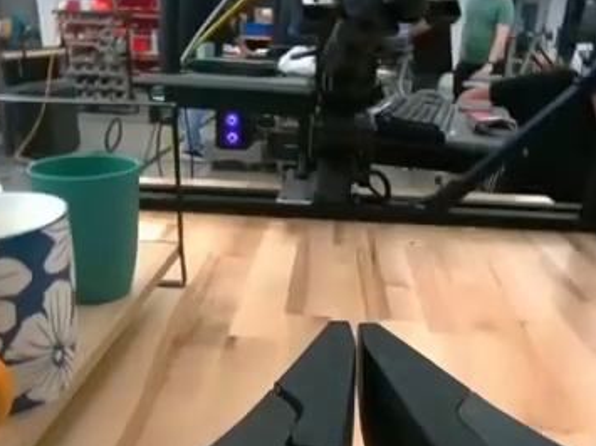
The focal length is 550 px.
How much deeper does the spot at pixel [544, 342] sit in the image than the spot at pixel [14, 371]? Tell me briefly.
Close to 9.1 cm.

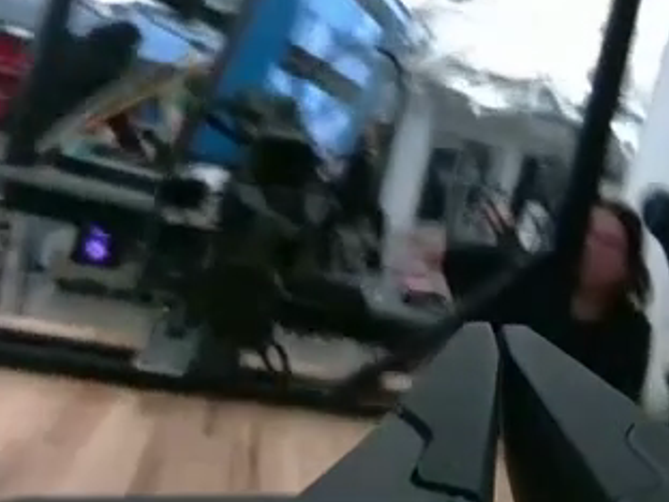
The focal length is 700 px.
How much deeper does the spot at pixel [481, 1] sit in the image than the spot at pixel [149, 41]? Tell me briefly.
Close to 284.6 cm.

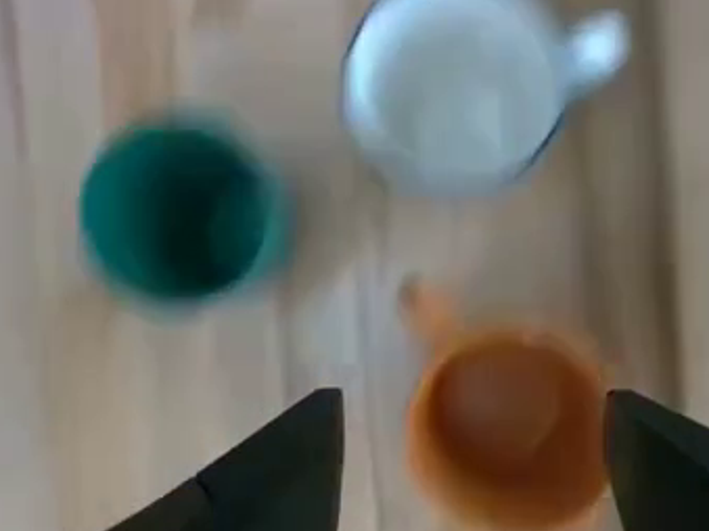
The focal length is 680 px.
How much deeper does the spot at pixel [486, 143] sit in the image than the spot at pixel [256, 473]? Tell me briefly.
Close to 18.7 cm.

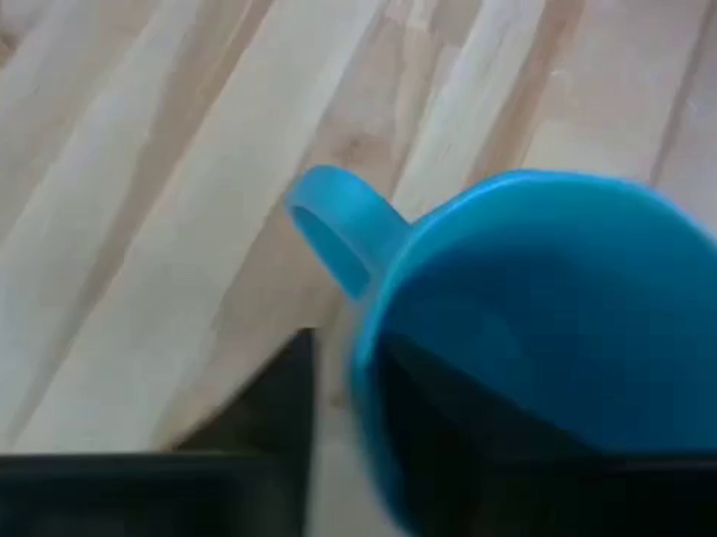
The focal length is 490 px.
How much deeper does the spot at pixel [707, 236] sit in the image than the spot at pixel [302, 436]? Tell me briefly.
Close to 5.0 cm.

